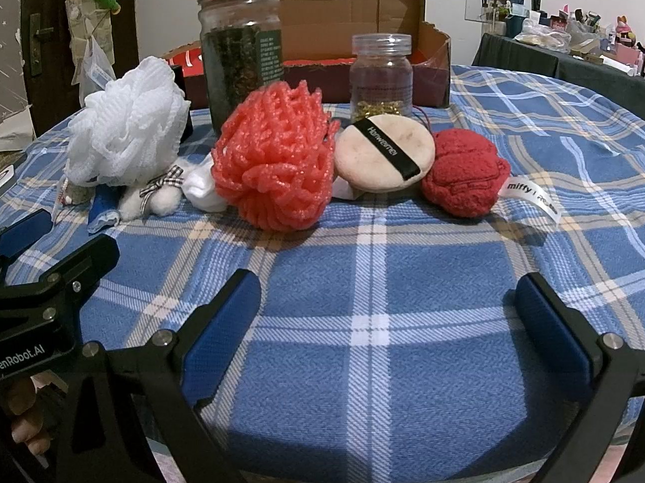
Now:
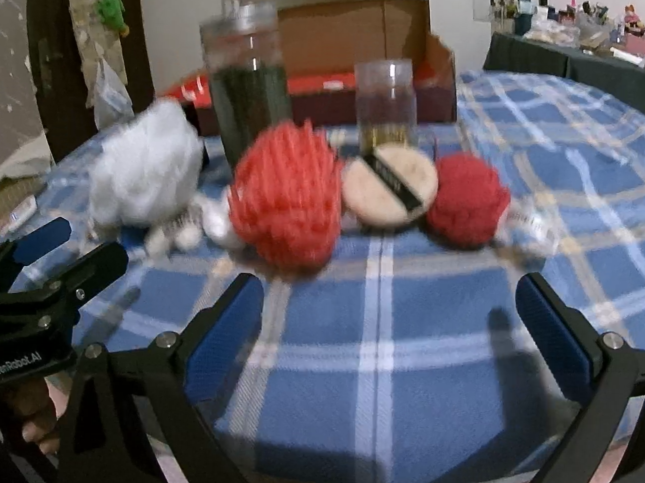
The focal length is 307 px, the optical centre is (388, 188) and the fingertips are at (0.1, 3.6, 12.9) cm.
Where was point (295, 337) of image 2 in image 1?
[278, 308]
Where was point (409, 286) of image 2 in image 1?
[404, 255]
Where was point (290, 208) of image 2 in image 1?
[280, 161]
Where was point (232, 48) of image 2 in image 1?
[229, 8]
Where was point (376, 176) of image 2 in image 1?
[370, 142]
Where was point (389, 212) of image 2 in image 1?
[383, 176]
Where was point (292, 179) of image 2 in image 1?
[284, 132]
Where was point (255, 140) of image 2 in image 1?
[246, 98]
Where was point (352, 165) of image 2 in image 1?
[344, 132]
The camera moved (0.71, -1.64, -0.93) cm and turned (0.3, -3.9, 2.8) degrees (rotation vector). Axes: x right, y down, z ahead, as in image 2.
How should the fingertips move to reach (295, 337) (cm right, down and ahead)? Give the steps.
Same point in image 1: (278, 308)
Lens distortion: too large to triangulate
Depth by eye ≈ 11.4 cm
Right of the camera ≈ -3.9 cm
Down from the camera ≈ 6.3 cm
From the fingertips = (right, down, depth) - fingertips = (-3.9, 6.3, 11.4) - (0.1, 3.6, 12.9) = (-4.0, 2.7, -1.5) cm
Between the fingers? no
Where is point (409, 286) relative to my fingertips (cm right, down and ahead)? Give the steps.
Same point in image 1: (404, 255)
Lens distortion: too large to triangulate
Depth by eye ≈ 13.6 cm
Right of the camera ≈ 1.0 cm
Down from the camera ≈ 4.5 cm
From the fingertips = (right, down, depth) - fingertips = (1.0, 4.5, 13.6) - (0.1, 3.6, 12.9) = (0.9, 0.9, 0.7) cm
Between the fingers? maybe
